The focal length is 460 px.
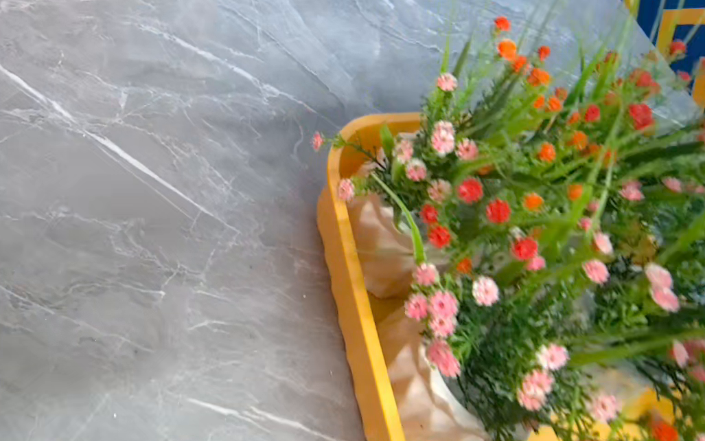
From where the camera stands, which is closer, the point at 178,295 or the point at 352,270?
the point at 352,270

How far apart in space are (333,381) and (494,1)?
48.4cm

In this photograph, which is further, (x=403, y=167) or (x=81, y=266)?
(x=81, y=266)

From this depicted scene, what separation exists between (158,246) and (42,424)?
4.77 inches

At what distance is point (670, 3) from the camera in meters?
0.742

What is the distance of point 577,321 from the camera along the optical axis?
0.721ft

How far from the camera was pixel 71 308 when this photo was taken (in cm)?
26.3

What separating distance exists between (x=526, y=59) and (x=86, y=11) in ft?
1.125

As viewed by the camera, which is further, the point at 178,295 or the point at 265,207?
the point at 265,207

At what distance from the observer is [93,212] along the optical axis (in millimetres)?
293

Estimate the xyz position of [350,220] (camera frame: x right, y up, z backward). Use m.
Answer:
(-0.004, 0.000, -0.304)

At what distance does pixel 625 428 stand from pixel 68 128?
0.371 meters

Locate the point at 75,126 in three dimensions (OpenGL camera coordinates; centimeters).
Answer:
(-20.7, 6.6, -31.4)

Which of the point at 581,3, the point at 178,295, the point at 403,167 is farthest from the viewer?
the point at 581,3

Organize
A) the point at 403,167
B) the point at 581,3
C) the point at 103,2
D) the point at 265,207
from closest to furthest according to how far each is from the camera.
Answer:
the point at 403,167
the point at 265,207
the point at 103,2
the point at 581,3

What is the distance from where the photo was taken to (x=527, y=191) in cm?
23.2

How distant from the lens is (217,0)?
1.393 ft

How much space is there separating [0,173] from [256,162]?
0.182m

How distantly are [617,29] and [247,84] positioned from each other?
20.53 inches

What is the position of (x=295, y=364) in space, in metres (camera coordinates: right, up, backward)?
(-0.041, -0.091, -0.308)

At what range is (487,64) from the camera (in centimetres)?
24.5

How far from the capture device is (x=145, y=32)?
0.376 meters

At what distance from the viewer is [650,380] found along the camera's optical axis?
231 millimetres
